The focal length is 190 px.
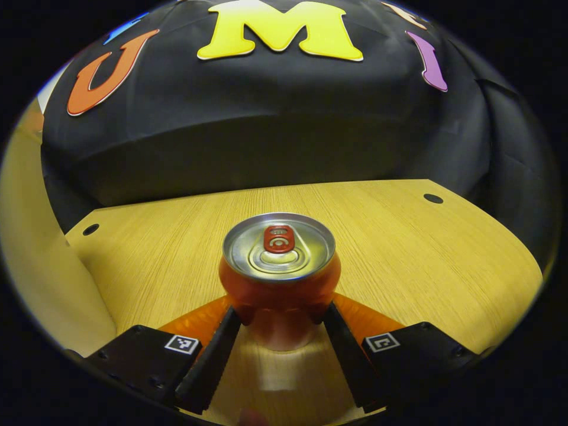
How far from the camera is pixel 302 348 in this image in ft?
0.386

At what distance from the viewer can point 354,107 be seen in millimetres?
315

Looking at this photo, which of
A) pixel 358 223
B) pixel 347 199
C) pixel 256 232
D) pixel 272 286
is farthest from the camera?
pixel 347 199

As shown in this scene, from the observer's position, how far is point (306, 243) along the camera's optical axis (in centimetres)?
9.3

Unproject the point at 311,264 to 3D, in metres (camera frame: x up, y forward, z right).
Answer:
(-0.027, 0.082, 0.013)

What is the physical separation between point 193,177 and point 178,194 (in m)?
0.063

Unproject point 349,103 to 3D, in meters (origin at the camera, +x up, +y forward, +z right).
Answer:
(0.256, 0.310, 0.134)

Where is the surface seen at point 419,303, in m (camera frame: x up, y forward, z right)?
(-0.107, 0.139, 0.142)

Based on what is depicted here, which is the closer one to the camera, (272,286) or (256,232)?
(272,286)

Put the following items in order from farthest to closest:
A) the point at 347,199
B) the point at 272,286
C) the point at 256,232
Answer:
the point at 347,199 > the point at 256,232 > the point at 272,286

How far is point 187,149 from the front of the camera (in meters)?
0.325

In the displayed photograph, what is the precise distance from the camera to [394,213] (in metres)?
0.298

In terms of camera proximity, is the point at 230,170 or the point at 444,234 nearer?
the point at 444,234

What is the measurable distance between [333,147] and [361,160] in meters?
0.078

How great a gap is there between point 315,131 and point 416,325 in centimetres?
37.8

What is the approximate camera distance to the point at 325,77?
0.912ft

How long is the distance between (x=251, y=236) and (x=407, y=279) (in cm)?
18.9

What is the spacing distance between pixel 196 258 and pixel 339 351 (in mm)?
213

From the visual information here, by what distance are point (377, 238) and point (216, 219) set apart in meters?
0.260

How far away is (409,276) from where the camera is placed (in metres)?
0.174

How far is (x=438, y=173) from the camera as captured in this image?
1.464 ft

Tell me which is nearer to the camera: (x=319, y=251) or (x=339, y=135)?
(x=319, y=251)

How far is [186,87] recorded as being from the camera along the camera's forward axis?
25.1cm
